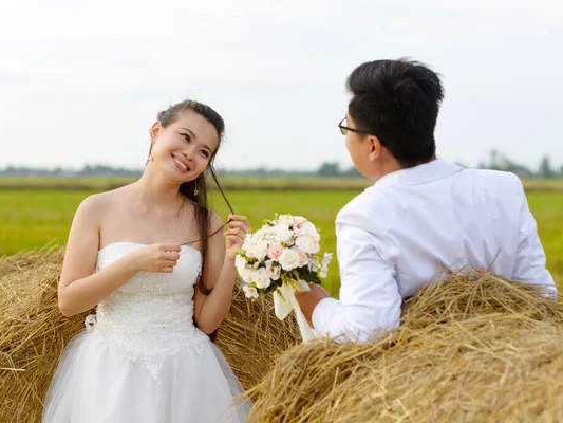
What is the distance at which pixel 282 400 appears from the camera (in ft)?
8.43

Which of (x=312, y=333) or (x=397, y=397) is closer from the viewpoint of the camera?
(x=397, y=397)

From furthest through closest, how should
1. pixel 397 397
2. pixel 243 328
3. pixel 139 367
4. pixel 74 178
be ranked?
pixel 74 178 > pixel 243 328 > pixel 139 367 > pixel 397 397

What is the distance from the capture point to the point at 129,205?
11.9ft

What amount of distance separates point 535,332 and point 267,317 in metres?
2.04

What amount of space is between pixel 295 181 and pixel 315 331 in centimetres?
4757

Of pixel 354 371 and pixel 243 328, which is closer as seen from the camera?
pixel 354 371

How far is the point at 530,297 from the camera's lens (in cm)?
268

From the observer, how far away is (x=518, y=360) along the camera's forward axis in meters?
2.19

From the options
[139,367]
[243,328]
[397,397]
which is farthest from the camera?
[243,328]

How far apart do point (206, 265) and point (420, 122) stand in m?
1.48

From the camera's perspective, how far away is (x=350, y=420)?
7.67 ft

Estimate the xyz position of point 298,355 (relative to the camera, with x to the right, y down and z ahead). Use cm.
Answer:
(6, 48, 259)

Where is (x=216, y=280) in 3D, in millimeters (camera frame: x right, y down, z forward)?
(-311, 328, 3707)

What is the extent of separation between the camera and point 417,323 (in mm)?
2544

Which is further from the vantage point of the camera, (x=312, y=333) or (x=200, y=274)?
(x=200, y=274)

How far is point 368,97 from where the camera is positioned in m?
2.61

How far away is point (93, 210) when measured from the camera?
352 cm

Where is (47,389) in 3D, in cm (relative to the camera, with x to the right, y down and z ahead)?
(-119, 90, 395)

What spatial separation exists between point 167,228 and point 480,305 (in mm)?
1607

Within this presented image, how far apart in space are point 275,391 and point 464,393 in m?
0.70

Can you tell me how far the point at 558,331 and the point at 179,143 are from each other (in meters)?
1.86

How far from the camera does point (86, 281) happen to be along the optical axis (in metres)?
3.32
